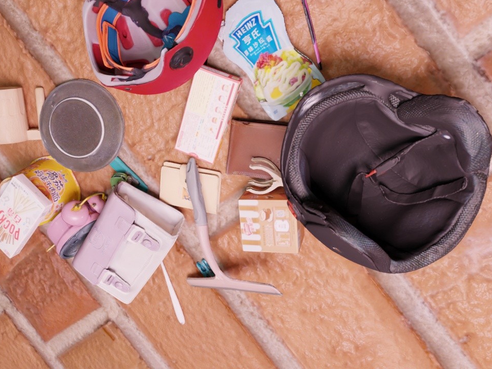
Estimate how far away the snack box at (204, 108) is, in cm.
79.8
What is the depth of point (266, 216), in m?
0.759
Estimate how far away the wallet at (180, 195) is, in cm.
86.7
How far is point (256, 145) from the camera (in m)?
0.776
